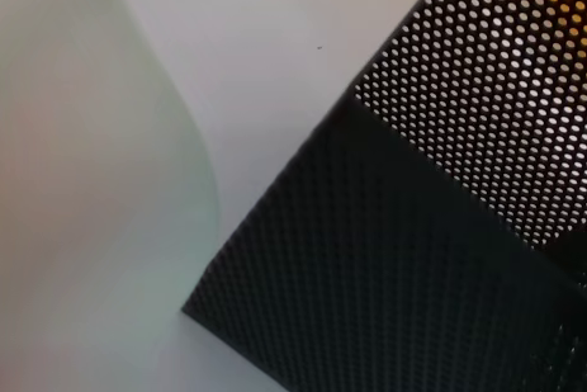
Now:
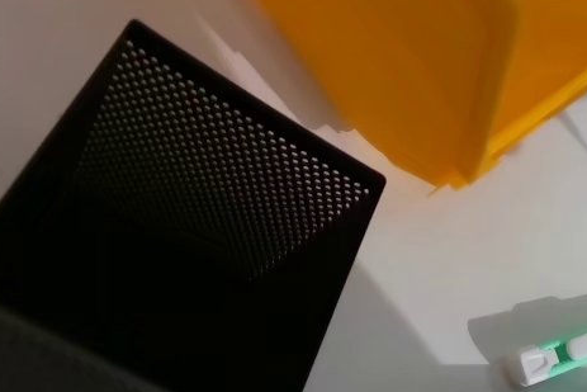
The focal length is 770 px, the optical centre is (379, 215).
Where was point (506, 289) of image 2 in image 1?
out of view
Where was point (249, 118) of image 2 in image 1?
out of view
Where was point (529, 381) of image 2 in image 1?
out of view
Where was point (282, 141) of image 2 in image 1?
out of view
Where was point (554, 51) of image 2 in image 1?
out of view
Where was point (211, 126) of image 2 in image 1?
[574, 25]
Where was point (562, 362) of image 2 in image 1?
out of view
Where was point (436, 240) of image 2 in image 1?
out of view
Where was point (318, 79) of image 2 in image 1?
hidden
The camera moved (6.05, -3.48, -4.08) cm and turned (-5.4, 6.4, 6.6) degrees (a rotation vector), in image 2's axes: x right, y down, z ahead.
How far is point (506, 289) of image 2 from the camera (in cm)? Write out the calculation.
Match in image 1: out of view, so can't triangulate
Estimated depth ≈ 34.2 cm
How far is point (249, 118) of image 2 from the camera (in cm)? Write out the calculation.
Match in image 1: out of view, so can't triangulate
Estimated depth ≈ 19.3 cm
